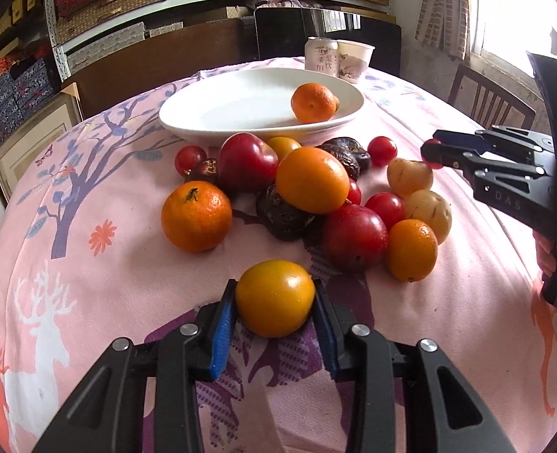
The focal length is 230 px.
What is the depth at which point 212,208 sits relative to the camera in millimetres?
128

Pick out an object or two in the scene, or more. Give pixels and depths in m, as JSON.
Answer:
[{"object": "yellow-orange fruit", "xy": [274, 298], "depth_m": 0.092}, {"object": "counter", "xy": [108, 283], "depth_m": 0.129}]

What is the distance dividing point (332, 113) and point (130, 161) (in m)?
0.230

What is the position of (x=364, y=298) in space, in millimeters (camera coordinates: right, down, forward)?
(51, 42, 125)

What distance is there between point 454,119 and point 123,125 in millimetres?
573

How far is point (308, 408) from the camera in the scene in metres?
0.088

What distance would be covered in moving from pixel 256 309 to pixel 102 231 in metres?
0.160

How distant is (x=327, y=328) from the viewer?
79 millimetres

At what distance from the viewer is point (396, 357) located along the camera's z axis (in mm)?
64

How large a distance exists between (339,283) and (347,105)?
234 millimetres

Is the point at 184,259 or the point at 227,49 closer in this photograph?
the point at 184,259

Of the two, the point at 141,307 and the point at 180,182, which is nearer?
the point at 141,307

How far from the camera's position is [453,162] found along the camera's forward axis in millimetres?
138

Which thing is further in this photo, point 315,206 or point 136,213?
point 136,213

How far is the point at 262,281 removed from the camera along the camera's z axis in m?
0.096

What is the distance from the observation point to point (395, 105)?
0.302m

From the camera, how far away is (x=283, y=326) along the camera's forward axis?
0.307 feet

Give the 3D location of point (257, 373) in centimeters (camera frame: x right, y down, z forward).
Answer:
(-1.1, 7.5, 10.1)
